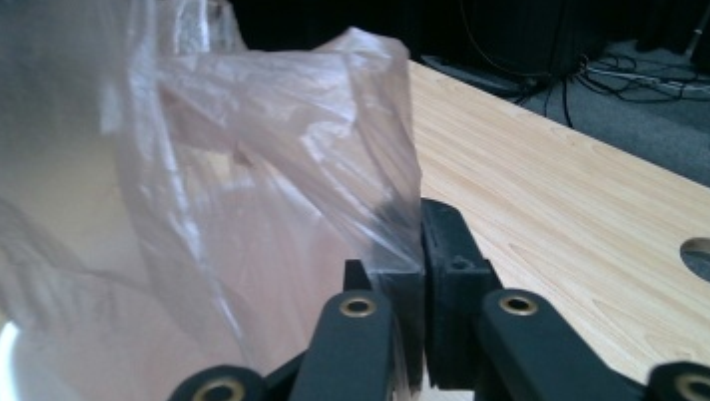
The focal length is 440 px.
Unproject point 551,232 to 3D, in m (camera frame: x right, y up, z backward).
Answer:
(0.168, -0.027, -0.363)

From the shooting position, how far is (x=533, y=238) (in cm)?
36.0

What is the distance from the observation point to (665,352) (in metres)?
0.280

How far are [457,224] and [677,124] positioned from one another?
5.818ft

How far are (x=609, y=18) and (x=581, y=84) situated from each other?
0.888 feet

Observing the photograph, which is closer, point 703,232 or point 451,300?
point 451,300

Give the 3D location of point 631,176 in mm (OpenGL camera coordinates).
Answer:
(265, 23, -402)

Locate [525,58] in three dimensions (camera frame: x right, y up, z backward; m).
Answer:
(0.620, 0.514, -1.543)

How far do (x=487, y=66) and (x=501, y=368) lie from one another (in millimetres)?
1703

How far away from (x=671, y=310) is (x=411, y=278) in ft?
1.028

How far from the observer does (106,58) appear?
0.583 feet

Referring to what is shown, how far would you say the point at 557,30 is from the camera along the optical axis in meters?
1.435

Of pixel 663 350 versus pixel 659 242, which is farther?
pixel 659 242

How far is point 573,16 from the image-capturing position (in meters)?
1.440

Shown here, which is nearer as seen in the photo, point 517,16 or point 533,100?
point 517,16

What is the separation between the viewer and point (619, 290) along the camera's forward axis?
0.316 m

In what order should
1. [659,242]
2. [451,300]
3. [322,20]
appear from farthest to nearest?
[322,20] → [659,242] → [451,300]

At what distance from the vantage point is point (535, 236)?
36.1 cm

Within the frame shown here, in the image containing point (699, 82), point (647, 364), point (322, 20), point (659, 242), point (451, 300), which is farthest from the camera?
point (699, 82)

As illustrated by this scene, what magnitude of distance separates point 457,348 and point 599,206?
1.188 feet

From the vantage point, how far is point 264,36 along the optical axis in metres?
1.318

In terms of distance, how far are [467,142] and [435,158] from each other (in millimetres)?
43

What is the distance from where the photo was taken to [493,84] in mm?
1628
